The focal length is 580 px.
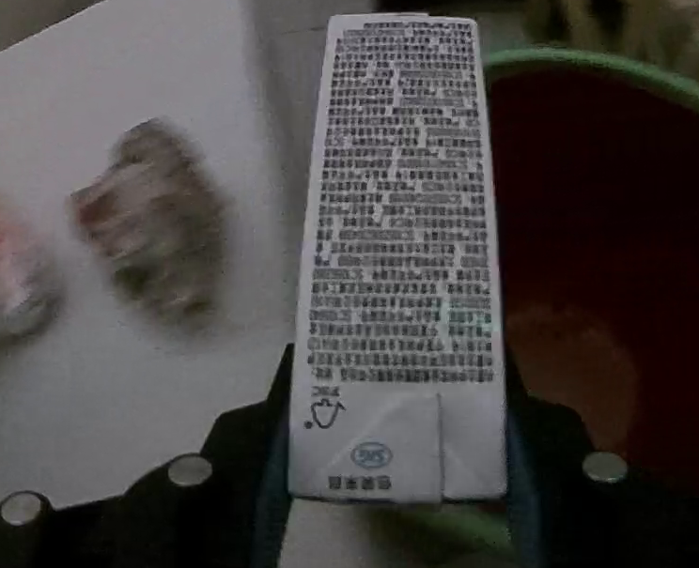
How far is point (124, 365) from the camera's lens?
0.857 feet

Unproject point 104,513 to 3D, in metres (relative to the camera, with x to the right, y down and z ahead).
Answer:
(-0.037, 0.036, 0.078)

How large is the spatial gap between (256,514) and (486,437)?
0.040m

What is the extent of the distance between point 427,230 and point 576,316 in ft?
1.176

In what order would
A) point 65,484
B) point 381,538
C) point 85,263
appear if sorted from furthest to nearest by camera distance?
point 85,263
point 65,484
point 381,538

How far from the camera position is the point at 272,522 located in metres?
0.084

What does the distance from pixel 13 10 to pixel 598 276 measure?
1150 mm

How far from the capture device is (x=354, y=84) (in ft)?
0.403

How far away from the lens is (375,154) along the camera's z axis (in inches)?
4.54

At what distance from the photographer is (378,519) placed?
8.63 inches

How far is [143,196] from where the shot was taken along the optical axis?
220 millimetres

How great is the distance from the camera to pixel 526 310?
1.419ft

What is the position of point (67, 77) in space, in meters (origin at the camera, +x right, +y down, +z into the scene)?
(-0.209, -0.143, 0.366)

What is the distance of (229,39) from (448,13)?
2.428ft

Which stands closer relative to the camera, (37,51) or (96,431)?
(96,431)

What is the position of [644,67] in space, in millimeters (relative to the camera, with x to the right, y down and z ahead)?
(151, -109, 253)

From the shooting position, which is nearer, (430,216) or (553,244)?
(430,216)

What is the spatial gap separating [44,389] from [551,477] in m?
0.260

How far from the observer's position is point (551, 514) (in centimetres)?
7.4

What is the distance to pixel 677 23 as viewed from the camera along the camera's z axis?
0.361 metres

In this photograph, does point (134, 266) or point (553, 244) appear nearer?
point (134, 266)

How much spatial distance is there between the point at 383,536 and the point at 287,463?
5.62 inches

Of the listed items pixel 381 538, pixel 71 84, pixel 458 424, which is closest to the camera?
pixel 458 424
